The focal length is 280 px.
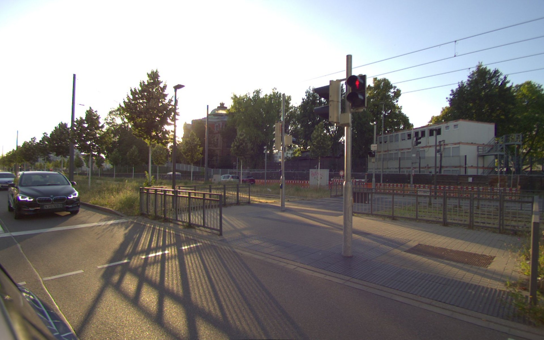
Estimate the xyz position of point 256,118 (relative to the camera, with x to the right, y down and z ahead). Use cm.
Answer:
(-262, -1140, 6521)

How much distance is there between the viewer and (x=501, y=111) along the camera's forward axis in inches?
1663

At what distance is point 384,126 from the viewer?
185ft

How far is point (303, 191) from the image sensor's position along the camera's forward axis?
21.7 m

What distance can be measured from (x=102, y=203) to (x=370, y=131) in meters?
40.1

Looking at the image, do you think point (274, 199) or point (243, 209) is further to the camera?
point (274, 199)

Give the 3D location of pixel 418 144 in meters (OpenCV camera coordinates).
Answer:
(21.55, -3.50, 40.54)

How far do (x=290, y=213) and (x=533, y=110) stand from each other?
184ft

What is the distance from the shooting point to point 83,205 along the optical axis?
12.8 metres

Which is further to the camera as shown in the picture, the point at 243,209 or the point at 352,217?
the point at 243,209

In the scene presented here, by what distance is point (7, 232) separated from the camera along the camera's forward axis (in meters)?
7.22

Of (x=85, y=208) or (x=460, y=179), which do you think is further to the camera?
(x=460, y=179)

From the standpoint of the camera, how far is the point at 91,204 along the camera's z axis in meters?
12.5

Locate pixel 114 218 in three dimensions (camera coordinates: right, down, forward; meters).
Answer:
(-5.06, 1.59, 9.36)

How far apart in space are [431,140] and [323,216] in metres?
35.8

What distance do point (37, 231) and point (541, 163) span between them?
7340 centimetres

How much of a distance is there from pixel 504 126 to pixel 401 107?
67.8 ft

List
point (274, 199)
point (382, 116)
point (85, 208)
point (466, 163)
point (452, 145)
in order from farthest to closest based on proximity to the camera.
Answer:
1. point (382, 116)
2. point (452, 145)
3. point (466, 163)
4. point (274, 199)
5. point (85, 208)

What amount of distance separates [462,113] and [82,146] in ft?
164

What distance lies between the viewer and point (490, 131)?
3623cm

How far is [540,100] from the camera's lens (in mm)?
46111

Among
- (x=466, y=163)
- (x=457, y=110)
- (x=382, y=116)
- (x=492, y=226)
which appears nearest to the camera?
(x=492, y=226)

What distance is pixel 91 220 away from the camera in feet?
29.2
